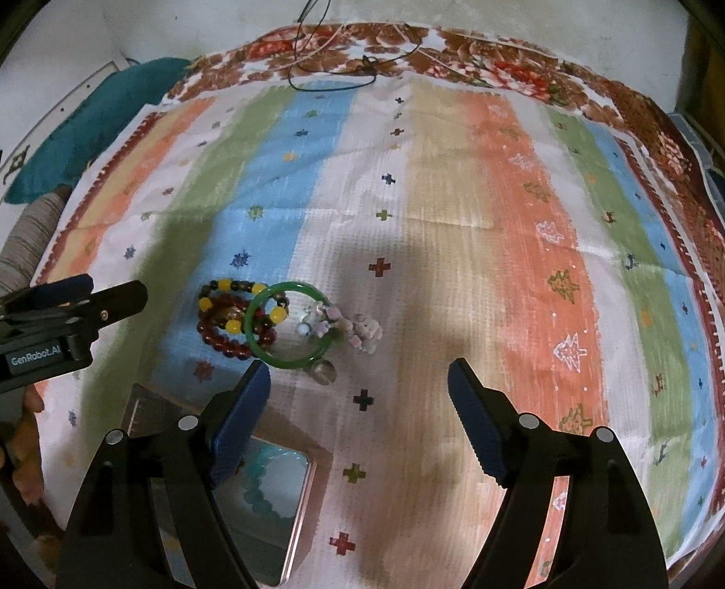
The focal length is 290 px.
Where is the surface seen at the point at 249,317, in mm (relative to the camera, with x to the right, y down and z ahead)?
(-90, 18, 216)

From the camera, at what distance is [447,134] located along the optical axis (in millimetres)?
355

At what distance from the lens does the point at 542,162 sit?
0.333 m

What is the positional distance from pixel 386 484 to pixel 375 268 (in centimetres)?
17.7

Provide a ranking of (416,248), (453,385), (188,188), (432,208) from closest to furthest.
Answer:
(453,385)
(416,248)
(432,208)
(188,188)

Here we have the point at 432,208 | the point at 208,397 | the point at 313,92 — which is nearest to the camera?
the point at 208,397

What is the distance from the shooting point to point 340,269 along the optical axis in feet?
0.832

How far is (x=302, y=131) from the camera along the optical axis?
1.226 feet

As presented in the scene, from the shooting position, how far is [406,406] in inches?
7.75

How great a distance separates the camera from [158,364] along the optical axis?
216 mm

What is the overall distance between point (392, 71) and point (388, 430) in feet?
2.124

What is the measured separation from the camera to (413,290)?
24.0 centimetres

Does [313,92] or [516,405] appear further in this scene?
[313,92]

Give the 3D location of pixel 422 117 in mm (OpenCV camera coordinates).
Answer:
(93, -275, 377)

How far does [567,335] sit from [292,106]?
0.527m

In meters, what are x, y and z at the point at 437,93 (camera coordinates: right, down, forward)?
(0.138, -0.372, 0.423)

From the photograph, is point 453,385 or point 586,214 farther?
point 586,214

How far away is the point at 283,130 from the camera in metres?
0.380

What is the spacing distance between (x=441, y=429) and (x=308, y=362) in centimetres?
11.3

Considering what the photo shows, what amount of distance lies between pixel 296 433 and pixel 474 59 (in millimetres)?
797

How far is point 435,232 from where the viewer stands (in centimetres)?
26.7

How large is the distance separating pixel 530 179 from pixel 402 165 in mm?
175

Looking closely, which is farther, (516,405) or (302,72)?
(302,72)
